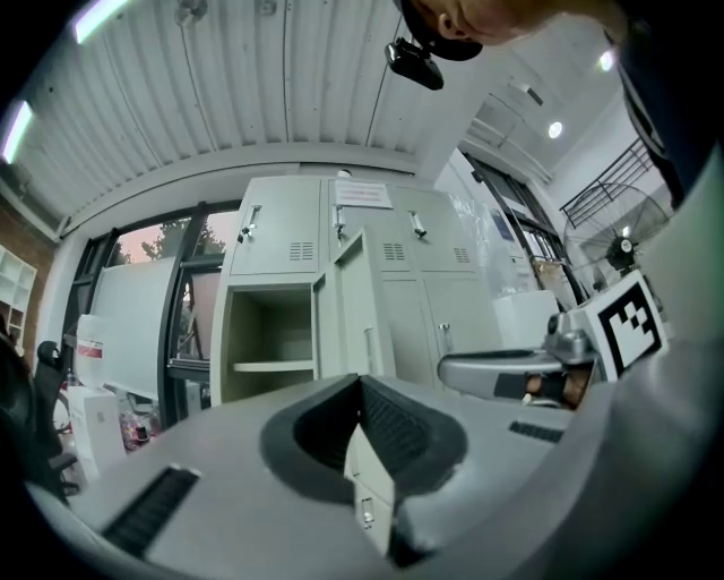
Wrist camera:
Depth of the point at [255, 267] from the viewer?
43.6 centimeters.
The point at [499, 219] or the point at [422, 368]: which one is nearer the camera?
The point at [422, 368].
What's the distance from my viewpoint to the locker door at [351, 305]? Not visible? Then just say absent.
27.7 centimeters.
